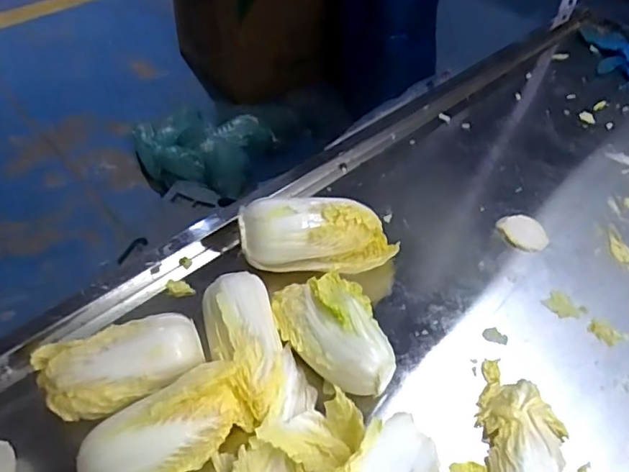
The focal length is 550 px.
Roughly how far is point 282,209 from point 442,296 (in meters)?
0.170

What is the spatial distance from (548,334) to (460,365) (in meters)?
0.090

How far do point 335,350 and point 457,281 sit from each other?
161mm

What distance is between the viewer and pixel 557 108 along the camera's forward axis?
715mm

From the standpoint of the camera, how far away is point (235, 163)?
1.721m

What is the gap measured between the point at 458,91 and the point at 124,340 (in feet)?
1.732

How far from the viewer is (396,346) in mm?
479

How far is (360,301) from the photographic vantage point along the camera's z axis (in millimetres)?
456

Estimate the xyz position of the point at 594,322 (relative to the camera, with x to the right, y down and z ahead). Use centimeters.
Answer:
(25.5, 7.9, 50.2)

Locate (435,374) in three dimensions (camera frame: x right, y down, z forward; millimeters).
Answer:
(101, 115, 460)

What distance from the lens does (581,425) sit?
438mm

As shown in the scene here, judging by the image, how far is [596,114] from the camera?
71.0 centimetres

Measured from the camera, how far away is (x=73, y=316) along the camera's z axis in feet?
1.551

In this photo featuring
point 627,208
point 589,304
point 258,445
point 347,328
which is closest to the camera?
point 258,445

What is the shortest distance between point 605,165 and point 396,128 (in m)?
0.247

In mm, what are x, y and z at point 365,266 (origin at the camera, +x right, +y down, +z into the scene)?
(47, 28, 505)

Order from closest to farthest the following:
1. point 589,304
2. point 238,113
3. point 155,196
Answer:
point 589,304 < point 155,196 < point 238,113

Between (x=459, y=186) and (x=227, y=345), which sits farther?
(x=459, y=186)

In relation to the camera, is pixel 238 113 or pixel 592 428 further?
pixel 238 113

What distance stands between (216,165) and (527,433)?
4.666ft

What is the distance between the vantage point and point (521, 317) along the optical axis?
1.634 ft

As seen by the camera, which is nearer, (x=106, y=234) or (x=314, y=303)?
(x=314, y=303)

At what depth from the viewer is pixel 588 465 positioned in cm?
41.6
